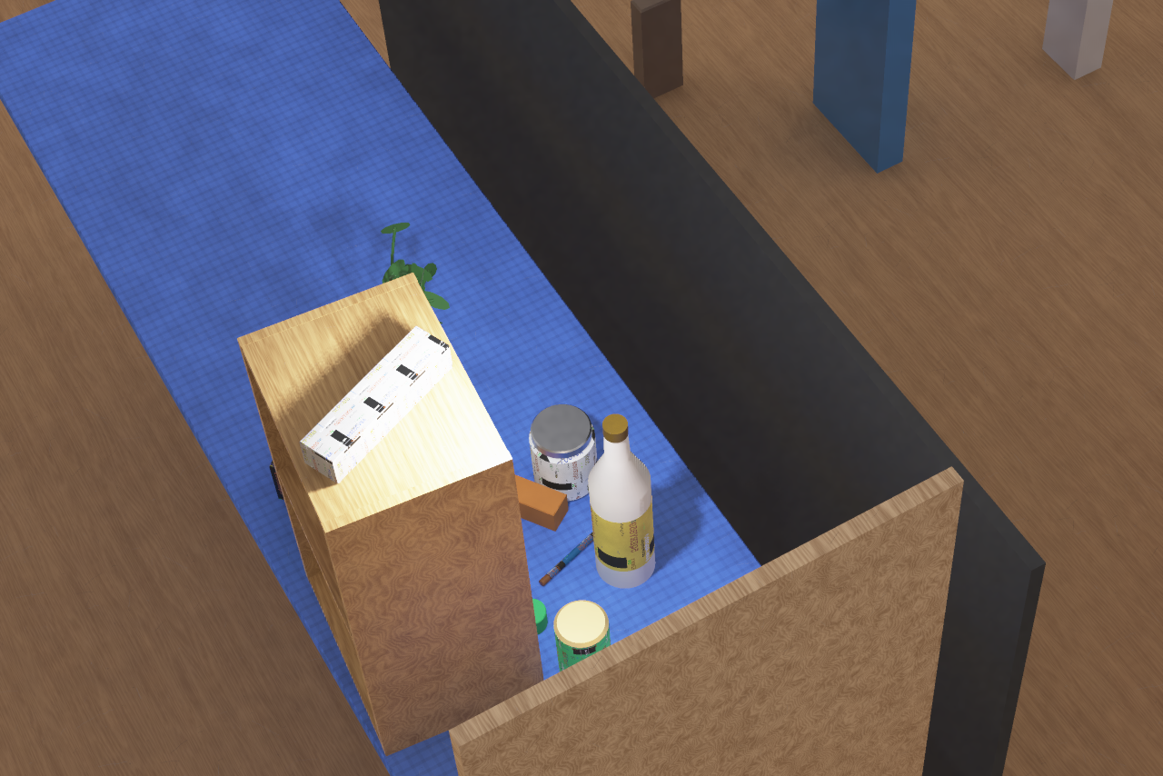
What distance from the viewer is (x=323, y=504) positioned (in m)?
2.30

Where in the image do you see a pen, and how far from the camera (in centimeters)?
(566,560), 281.3 centimeters

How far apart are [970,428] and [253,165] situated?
148.0cm

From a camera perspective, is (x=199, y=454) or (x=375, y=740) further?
(x=199, y=454)

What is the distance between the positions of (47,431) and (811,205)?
1.55 metres

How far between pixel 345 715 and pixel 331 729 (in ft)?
0.11

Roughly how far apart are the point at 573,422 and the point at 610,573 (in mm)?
201

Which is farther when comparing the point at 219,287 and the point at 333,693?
the point at 333,693

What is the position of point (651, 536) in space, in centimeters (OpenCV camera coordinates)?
(8.8, 18.5, 274.4)

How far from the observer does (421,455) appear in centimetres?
233.1

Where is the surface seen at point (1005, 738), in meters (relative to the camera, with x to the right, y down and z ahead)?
(0.535, 0.442, 2.783)

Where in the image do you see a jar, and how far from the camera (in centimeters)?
(562, 449), 279.4 centimeters

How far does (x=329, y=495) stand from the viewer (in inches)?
90.82

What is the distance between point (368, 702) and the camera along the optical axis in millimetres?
2700

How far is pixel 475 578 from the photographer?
8.074 ft

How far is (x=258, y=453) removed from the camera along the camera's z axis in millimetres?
2954

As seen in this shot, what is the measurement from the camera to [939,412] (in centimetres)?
406.6

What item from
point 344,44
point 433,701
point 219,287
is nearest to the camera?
point 433,701

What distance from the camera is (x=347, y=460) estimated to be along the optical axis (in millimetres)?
2307
